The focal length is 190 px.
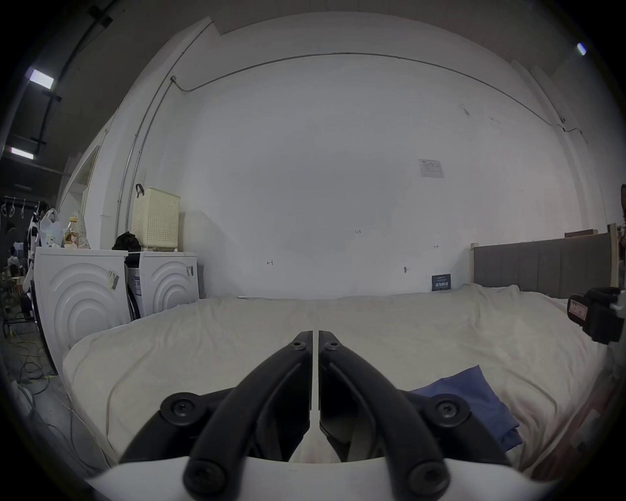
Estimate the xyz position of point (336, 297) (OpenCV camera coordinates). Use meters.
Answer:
(0.162, 0.330, 1.279)

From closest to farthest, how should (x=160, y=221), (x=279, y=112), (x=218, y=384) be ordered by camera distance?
(x=218, y=384) < (x=160, y=221) < (x=279, y=112)

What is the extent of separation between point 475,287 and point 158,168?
324.2cm

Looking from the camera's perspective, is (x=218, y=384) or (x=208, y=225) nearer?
(x=218, y=384)

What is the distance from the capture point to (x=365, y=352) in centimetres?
46.6

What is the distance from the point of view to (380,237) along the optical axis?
1.26 metres

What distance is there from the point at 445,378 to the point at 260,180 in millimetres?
1573

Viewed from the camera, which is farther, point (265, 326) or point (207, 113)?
point (207, 113)

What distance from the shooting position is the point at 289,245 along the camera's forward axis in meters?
1.33

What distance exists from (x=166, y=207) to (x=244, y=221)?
69.4 cm

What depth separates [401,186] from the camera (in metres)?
1.25

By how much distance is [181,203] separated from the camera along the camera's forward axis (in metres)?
1.49

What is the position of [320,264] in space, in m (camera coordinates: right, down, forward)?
(0.047, 0.095, 1.301)

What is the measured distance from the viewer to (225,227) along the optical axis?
1.41 meters

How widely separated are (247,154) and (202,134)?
743 millimetres

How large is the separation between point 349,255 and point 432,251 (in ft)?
2.12

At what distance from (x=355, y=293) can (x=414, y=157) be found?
46.36 inches

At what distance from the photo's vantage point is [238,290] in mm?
1371

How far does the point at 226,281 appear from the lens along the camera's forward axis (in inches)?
54.64

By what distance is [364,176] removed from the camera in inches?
50.72

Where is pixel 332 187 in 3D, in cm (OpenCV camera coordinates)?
(14.2, -46.8, 131.4)

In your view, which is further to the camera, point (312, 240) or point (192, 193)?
point (192, 193)

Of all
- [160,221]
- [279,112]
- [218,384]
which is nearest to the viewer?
[218,384]
